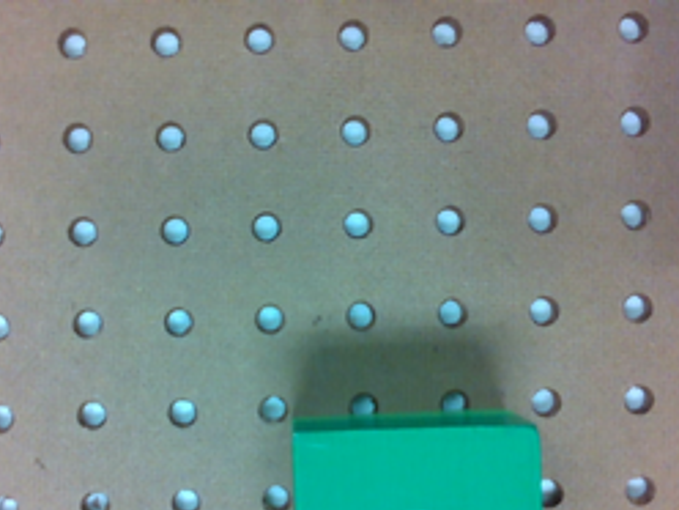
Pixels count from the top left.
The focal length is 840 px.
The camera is 22.8 cm above the work surface.
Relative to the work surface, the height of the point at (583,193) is 0.0 cm.
